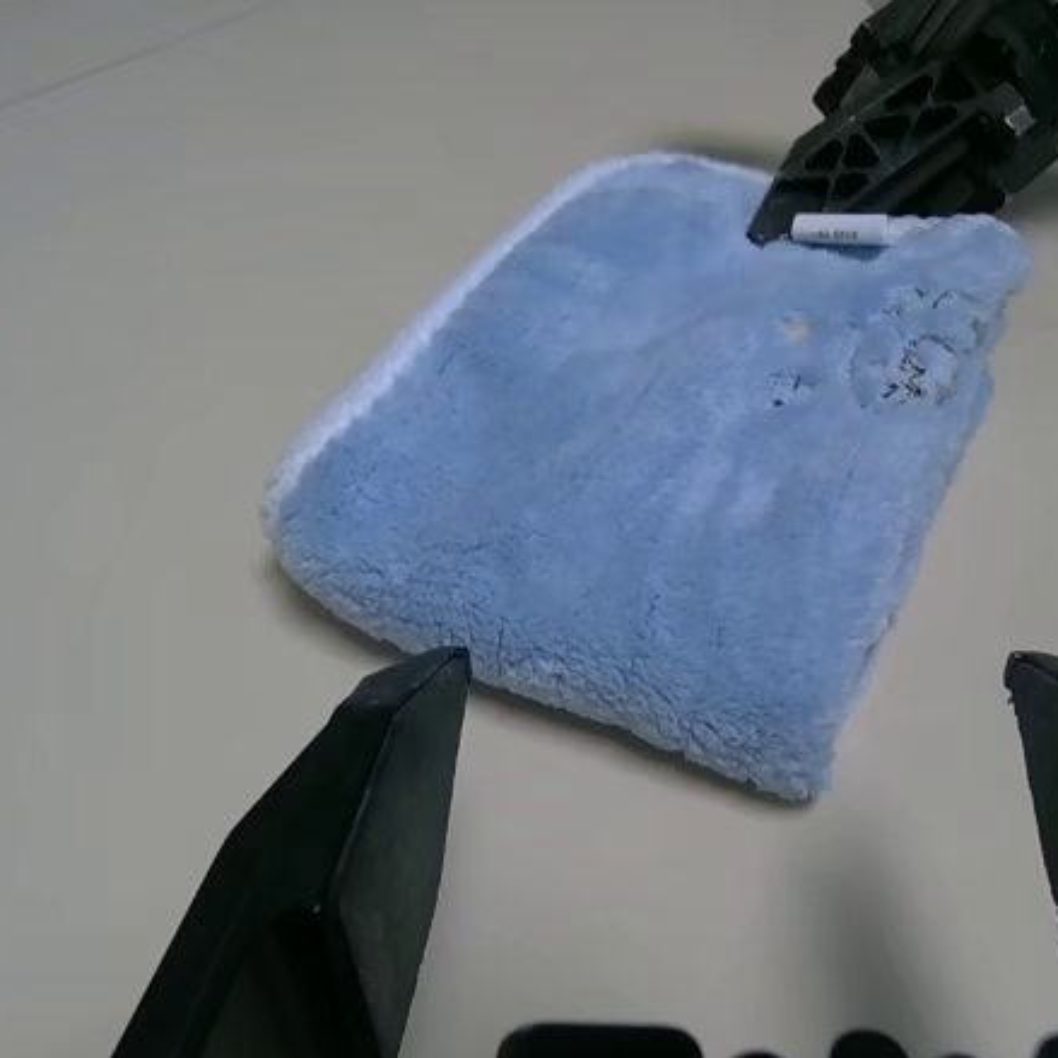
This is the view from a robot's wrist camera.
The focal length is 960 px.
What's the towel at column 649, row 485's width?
135 millimeters
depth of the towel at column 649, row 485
209 millimeters
